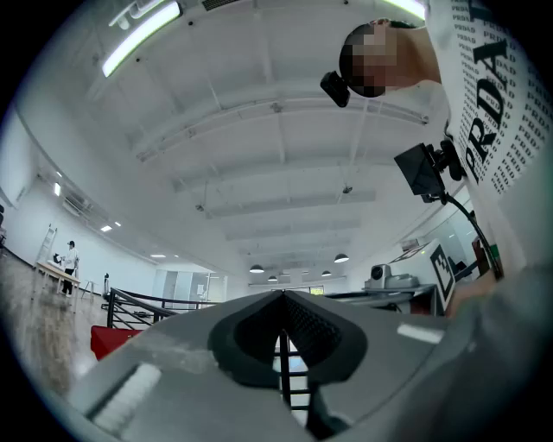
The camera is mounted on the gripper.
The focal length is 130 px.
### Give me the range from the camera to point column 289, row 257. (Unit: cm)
Roughly 627.2 centimetres

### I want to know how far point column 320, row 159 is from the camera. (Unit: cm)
Roughly 240.2 centimetres

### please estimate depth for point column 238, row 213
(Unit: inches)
Roughly 143.9 inches

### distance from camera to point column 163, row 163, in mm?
Roughly 2098 millimetres

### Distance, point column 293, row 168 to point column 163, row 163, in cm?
Roughly 274.2 centimetres

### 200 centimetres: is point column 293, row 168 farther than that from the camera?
Yes

